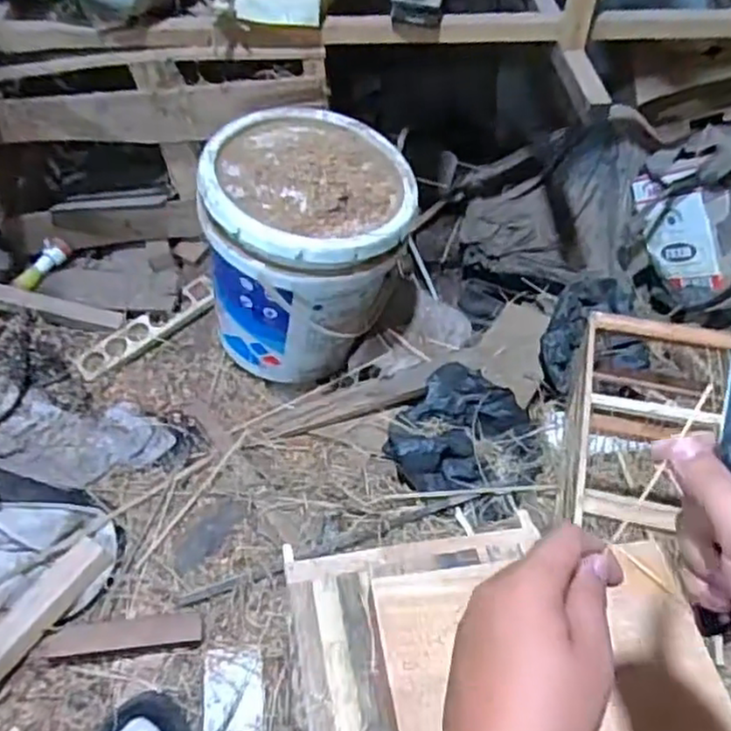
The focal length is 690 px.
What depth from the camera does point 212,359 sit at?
117.9 centimetres

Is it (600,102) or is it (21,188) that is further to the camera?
(21,188)

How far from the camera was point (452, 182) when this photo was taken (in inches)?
58.91

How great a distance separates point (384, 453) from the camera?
3.379 feet

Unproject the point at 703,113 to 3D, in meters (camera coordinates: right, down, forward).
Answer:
(0.717, -0.535, 1.456)

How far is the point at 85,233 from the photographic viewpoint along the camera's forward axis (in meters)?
1.297

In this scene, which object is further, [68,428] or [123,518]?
[68,428]

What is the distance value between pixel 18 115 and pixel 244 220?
1.565 feet

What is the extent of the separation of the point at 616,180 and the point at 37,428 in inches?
42.35

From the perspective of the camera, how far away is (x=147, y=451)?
1.018 meters

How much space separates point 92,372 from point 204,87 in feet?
1.588

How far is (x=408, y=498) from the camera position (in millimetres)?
982

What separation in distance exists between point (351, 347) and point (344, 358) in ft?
0.077

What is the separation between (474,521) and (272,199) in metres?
0.522

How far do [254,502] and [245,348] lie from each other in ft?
0.905

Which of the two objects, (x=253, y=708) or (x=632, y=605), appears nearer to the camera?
(x=632, y=605)

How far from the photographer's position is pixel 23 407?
1024 mm

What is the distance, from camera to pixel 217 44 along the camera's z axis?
0.986m

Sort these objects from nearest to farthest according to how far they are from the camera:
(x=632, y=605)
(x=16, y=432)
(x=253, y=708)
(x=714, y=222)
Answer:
(x=632, y=605)
(x=253, y=708)
(x=16, y=432)
(x=714, y=222)

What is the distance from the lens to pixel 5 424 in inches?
39.37

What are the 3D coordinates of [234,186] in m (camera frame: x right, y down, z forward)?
(-0.176, -0.240, 0.922)

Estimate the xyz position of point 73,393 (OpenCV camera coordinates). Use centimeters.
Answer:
(-45.9, 4.5, 107.8)

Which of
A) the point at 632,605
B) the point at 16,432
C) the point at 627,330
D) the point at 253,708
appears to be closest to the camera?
the point at 632,605
